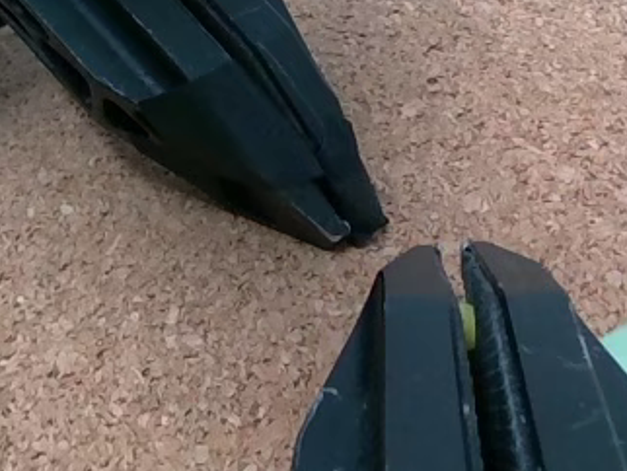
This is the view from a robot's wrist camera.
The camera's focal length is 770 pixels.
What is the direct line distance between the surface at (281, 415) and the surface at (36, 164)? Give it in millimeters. 70 millimeters
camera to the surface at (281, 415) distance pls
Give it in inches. 4.0 inches
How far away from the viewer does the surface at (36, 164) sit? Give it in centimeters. 14.0 centimeters
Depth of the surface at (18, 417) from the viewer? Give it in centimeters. 10.7 centimeters
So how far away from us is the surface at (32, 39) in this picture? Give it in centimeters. 11.9 centimeters
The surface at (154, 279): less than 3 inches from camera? Nope
